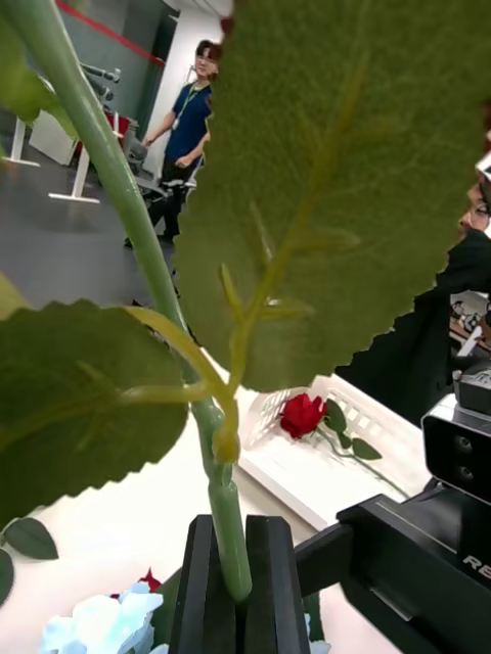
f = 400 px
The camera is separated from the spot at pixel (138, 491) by 0.512 m.
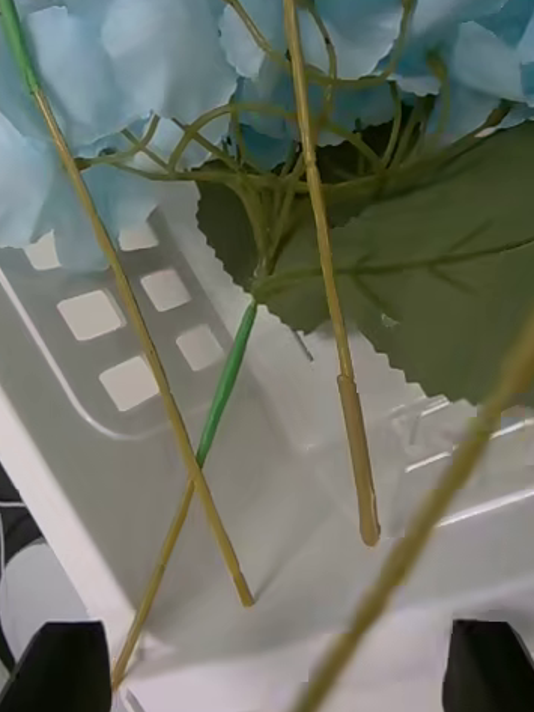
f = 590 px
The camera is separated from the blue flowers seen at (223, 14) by 0.134 m.
